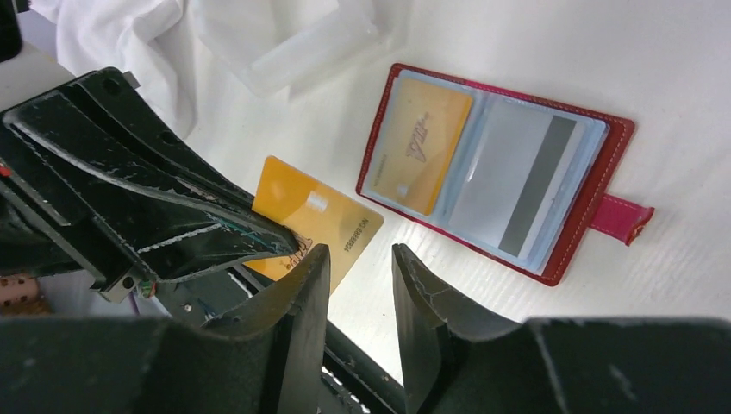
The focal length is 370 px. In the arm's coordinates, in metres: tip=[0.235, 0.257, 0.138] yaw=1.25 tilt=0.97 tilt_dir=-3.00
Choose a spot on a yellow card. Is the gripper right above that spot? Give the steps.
Yellow card: at (427, 107)
Going straight down, the gripper lands at: (458, 225)
Error right in the picture ≈ -0.022 m
Error up in the picture ≈ 0.080 m
Picture right, in the arm's axes = (cos(yaw), sin(yaw)) = (cos(1.25), sin(1.25)) = (0.315, 0.949)
Picture up, in the arm's axes = (-sin(yaw), cos(yaw)) = (-0.949, 0.315)
Move = error right × picture right + error up × picture up = -0.022 × (0.315, 0.949) + 0.080 × (-0.949, 0.315) = (-0.083, 0.004) m
Goal = tip + move = (0.235, 0.257) + (-0.083, 0.004) = (0.152, 0.261) m
Distance to move = √((-0.083)² + 0.004²) = 0.083 m
Lined up (within 0.02 m)? 0.083 ≥ 0.02, so no
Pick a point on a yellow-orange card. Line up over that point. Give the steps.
Yellow-orange card: at (323, 216)
Going straight down, the gripper lands at: (458, 225)
Error right in the picture ≈ -0.021 m
Error up in the picture ≈ 0.013 m
Picture right, in the arm's axes = (cos(yaw), sin(yaw)) = (cos(1.25), sin(1.25)) = (0.315, 0.949)
Picture up, in the arm's axes = (-sin(yaw), cos(yaw)) = (-0.949, 0.315)
Move = error right × picture right + error up × picture up = -0.021 × (0.315, 0.949) + 0.013 × (-0.949, 0.315) = (-0.019, -0.016) m
Goal = tip + move = (0.235, 0.257) + (-0.019, -0.016) = (0.216, 0.241) m
Distance to move = √((-0.019)² + (-0.016)²) = 0.025 m
Lined up before moving (within 0.02 m)? 0.025 ≥ 0.02, so no
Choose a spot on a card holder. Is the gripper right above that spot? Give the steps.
Card holder: at (490, 159)
Going straight down, the gripper lands at: (458, 225)
Error right in the picture ≈ 0.021 m
Error up in the picture ≈ 0.043 m
Picture right, in the arm's axes = (cos(yaw), sin(yaw)) = (cos(1.25), sin(1.25)) = (0.315, 0.949)
Picture up, in the arm's axes = (-sin(yaw), cos(yaw)) = (-0.949, 0.315)
Move = error right × picture right + error up × picture up = 0.021 × (0.315, 0.949) + 0.043 × (-0.949, 0.315) = (-0.034, 0.033) m
Goal = tip + move = (0.235, 0.257) + (-0.034, 0.033) = (0.201, 0.290) m
Distance to move = √((-0.034)² + 0.033²) = 0.047 m
Lined up (within 0.02 m)? 0.047 ≥ 0.02, so no
